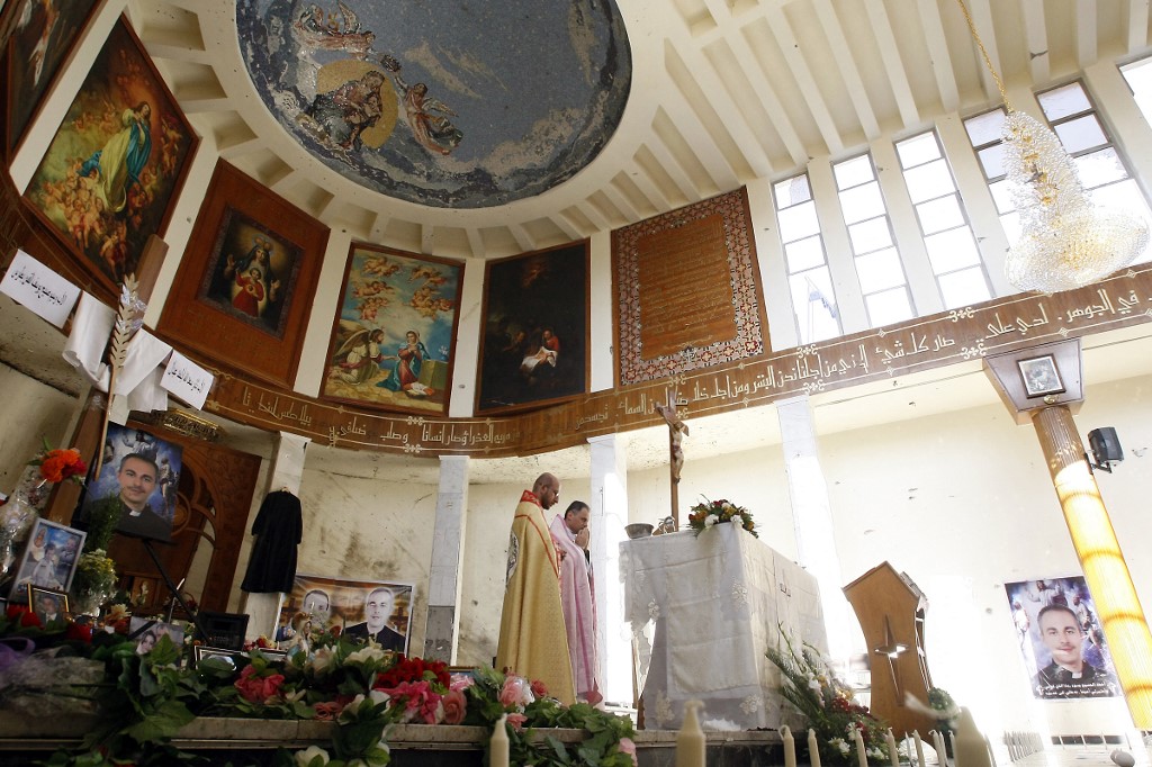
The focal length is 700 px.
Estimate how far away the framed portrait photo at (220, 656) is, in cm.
224.6
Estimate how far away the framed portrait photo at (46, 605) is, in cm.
344.7
